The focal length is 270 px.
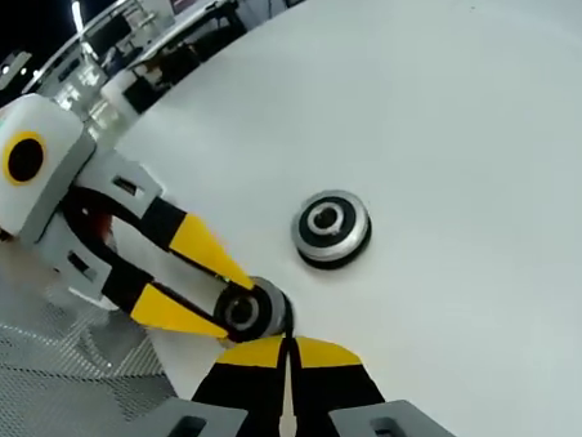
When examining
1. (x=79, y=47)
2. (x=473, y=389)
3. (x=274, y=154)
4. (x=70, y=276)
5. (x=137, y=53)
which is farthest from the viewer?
(x=79, y=47)

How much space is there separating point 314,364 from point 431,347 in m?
0.061

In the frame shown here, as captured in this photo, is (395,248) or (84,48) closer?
(395,248)

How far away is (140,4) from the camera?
3.151m

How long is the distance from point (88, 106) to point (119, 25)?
2.127m

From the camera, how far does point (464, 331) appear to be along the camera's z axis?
0.327 ft

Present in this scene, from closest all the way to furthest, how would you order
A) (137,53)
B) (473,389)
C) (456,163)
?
(473,389), (456,163), (137,53)

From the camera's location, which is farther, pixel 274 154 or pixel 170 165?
pixel 170 165

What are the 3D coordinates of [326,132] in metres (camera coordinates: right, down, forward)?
(0.029, -0.070, 0.213)

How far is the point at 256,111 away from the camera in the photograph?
27.9 cm

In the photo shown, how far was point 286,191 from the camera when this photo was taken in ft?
0.633

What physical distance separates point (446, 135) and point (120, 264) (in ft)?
0.719

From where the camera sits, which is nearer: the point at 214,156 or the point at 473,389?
the point at 473,389

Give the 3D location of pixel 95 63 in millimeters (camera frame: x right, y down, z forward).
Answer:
(-3590, -2767, 3417)

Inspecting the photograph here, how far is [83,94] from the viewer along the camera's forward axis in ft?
11.605

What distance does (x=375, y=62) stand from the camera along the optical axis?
252 mm

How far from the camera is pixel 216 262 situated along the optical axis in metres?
0.129

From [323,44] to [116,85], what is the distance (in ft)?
11.933

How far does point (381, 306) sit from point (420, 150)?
10.7 centimetres

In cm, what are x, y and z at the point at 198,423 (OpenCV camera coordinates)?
(-2.1, 4.9, 4.8)

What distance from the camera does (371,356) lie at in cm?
11.3

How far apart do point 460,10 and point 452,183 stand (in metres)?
0.374

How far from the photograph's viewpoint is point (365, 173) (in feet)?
0.572
